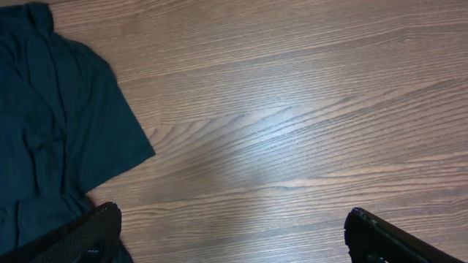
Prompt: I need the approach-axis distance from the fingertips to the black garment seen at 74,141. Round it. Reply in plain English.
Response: For the fingertips to be even with the black garment, the arm must advance 27 centimeters.

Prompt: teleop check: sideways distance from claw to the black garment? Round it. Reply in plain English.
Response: Lining my fingers up with the black garment takes a sideways move of 26 centimeters to the left.

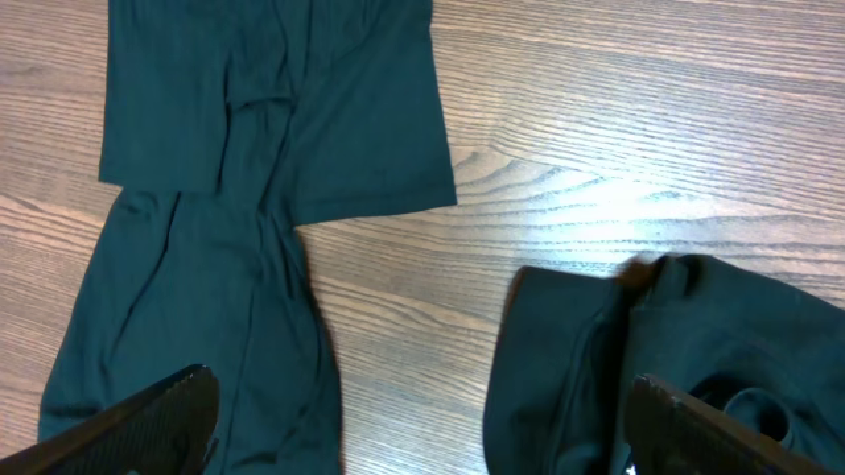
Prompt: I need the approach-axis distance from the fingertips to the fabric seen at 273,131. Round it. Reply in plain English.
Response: For the fingertips to be even with the fabric seen at 273,131, the arm must advance 26 centimeters.

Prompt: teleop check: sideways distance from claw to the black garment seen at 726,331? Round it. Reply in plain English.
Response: Lining my fingers up with the black garment seen at 726,331 takes a sideways move of 20 centimeters to the right.

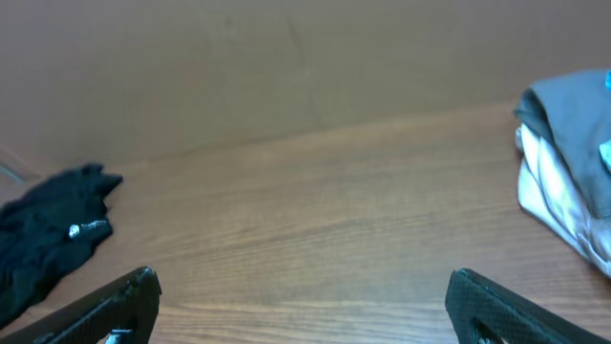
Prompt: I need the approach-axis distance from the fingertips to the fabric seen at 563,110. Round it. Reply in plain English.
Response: For the fingertips to be even with the fabric seen at 563,110, the arm must advance 27 centimeters.

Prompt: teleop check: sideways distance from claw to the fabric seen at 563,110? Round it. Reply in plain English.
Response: Lining my fingers up with the fabric seen at 563,110 takes a sideways move of 29 centimeters to the right.

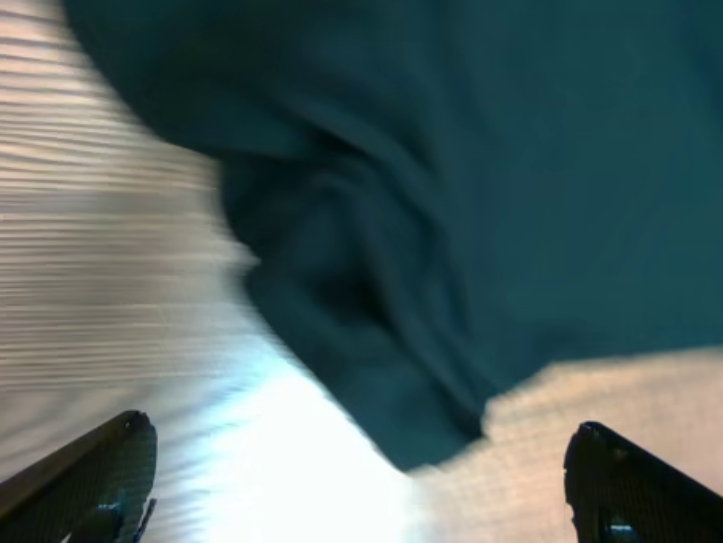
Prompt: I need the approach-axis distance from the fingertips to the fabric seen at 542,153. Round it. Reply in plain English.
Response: For the fingertips to be even with the fabric, the arm must advance 17 centimeters.

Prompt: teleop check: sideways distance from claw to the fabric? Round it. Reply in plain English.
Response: Lining my fingers up with the fabric takes a sideways move of 9 centimeters to the right.

